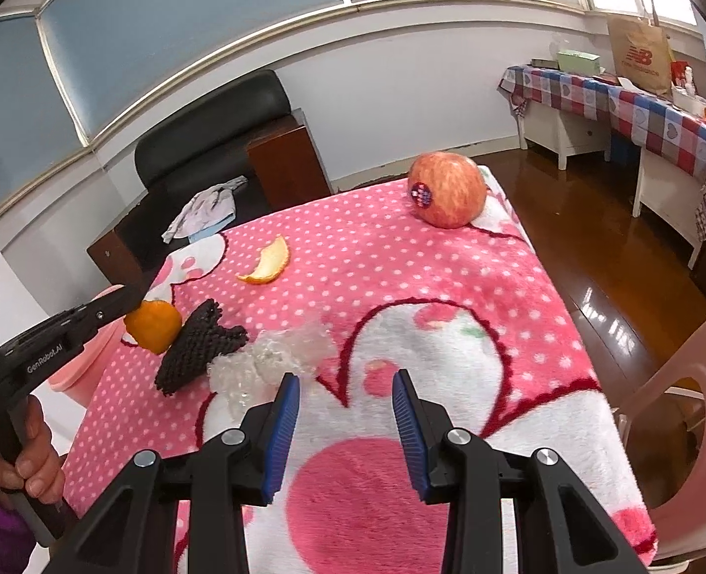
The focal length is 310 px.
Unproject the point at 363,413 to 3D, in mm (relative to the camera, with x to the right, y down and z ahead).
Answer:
(7, 81, 184)

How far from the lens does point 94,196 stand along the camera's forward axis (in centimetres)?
115.4

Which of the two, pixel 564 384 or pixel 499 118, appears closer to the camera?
pixel 564 384

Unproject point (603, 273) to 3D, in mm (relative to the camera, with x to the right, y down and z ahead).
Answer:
(837, -58, 760)

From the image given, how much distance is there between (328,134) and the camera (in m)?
1.427

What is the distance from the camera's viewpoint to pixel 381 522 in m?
0.126

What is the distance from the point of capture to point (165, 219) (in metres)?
1.096

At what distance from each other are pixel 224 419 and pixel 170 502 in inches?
6.47

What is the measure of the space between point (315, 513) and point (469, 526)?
131mm

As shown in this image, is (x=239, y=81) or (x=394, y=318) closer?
(x=394, y=318)

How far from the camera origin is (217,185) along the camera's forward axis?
3.533 ft

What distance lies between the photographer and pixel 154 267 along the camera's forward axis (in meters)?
0.879

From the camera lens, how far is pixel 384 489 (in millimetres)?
141

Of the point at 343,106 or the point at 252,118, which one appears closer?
the point at 252,118

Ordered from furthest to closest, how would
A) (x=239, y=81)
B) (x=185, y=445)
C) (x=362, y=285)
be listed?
1. (x=239, y=81)
2. (x=362, y=285)
3. (x=185, y=445)

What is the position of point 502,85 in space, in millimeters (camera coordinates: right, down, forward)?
(835, -1133, 1276)

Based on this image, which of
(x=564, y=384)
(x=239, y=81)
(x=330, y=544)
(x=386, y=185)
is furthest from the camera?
(x=239, y=81)

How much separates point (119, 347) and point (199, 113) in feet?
4.044

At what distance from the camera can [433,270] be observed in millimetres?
262

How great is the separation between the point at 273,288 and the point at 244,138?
113.9 centimetres

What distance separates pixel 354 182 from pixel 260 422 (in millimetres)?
1648

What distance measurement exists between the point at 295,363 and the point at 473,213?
216mm

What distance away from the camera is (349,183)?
1613 millimetres
